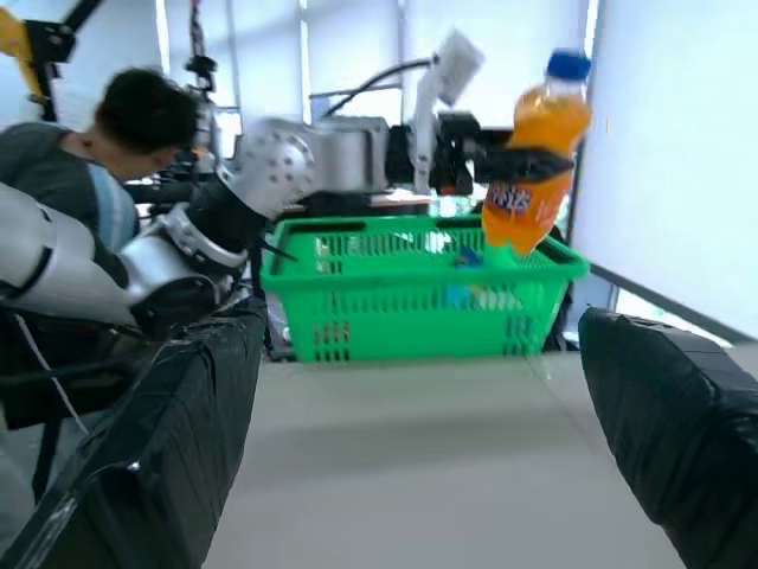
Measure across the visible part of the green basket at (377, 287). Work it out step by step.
Actual size: about 37.6 cm
Endpoints: (267, 290), (572, 283)
Size in pixels = sqrt((572 - 267)^2 + (290 - 283)^2) = 305 px
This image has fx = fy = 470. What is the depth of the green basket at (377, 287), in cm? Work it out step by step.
Depth = focal length * actual size / size in pixels = 470 * 37.6 / 305 = 57.9 cm
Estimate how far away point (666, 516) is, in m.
0.072
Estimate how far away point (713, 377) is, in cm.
6.6
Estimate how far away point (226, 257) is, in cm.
38.6
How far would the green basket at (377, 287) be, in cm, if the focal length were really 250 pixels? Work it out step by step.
Depth = focal length * actual size / size in pixels = 250 * 37.6 / 305 = 30.8 cm
